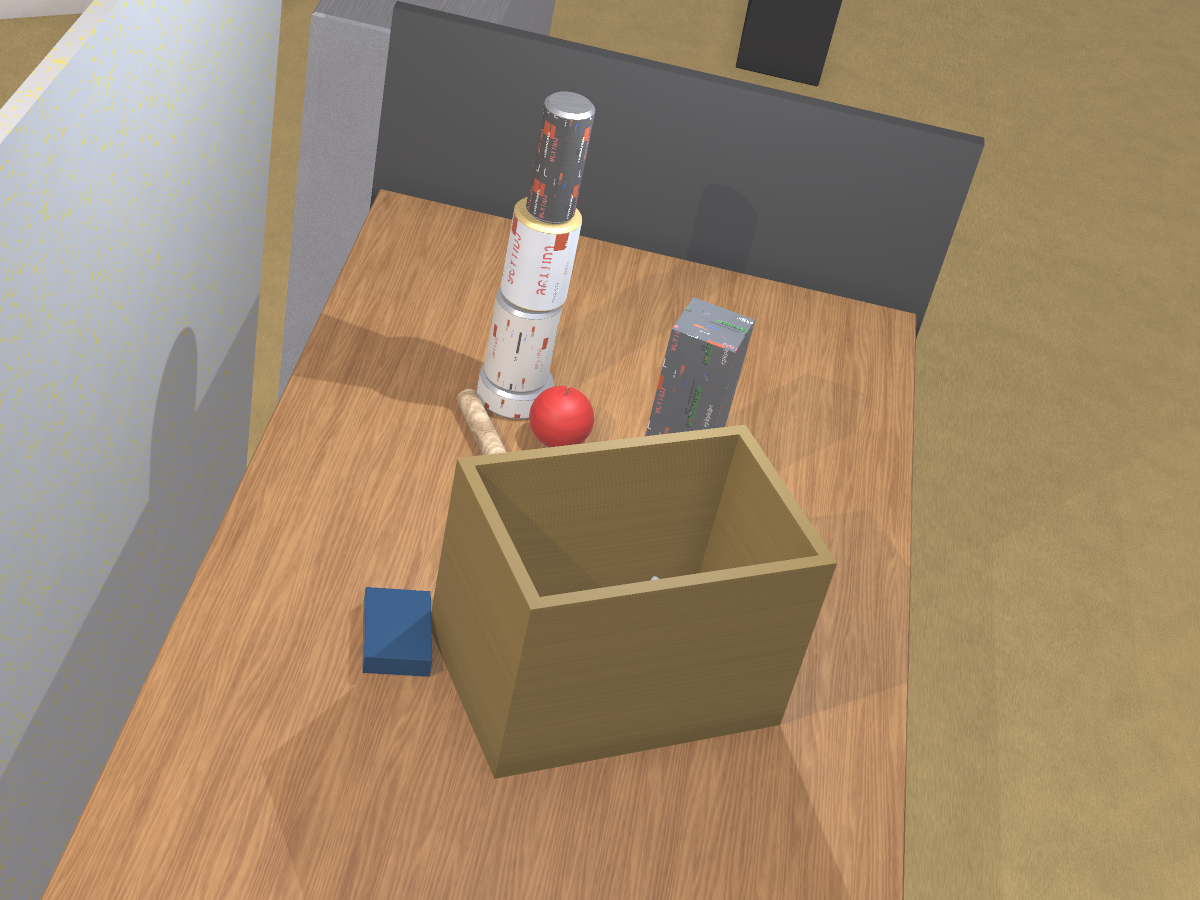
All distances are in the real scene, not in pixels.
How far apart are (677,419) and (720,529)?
0.534ft

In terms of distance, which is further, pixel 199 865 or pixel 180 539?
pixel 180 539

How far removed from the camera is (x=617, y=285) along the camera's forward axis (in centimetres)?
237.5

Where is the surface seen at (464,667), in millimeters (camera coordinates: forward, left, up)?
(1760, 128, -206)

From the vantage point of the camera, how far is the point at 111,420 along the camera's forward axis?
6.537ft

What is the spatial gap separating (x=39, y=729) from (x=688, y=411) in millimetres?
773

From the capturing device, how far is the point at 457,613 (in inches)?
69.35

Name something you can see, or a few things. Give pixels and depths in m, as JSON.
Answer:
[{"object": "can", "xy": [539, 260], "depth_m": 1.997}]

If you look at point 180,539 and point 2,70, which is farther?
point 2,70

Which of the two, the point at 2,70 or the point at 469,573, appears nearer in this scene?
the point at 469,573

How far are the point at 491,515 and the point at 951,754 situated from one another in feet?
4.31

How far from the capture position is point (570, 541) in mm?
1826

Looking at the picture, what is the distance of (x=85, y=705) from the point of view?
216.8cm

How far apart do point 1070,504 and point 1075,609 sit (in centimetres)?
27.6

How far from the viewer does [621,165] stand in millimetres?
2377

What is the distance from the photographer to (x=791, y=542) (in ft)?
5.72

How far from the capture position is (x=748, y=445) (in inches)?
71.06

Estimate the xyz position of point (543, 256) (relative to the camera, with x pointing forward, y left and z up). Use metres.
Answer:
(1.994, 0.060, 0.207)
